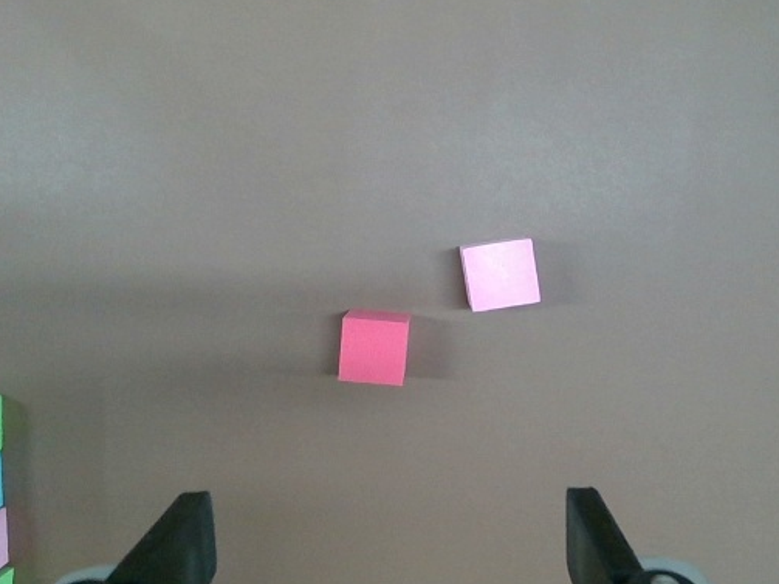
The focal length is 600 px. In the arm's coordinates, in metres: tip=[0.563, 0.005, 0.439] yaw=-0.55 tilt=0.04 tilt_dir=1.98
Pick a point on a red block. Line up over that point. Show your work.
Red block: pixel (377, 347)
Where the gripper would land: (431, 299)
Gap right in the image ~ -0.049 m
Gap up in the image ~ -0.037 m
Image right, in the arm's axes = (cos(yaw), sin(yaw)) = (cos(-0.55), sin(-0.55)) = (0.853, -0.523)
Image up, in the arm's axes = (-sin(yaw), cos(yaw)) = (0.523, 0.853)
Move = gap right * image right + gap up * image up = -0.049 * (0.853, -0.523) + (-0.037) * (0.523, 0.853) = (-0.061, -0.006) m
Goal = tip + move = (0.563, 0.005) + (-0.061, -0.006) = (0.502, -0.001) m
Length of the move = sqrt((-0.061)**2 + (-0.006)**2) = 0.061 m
Lined up before moving (within 0.02 m)? 0.061 >= 0.02, so no
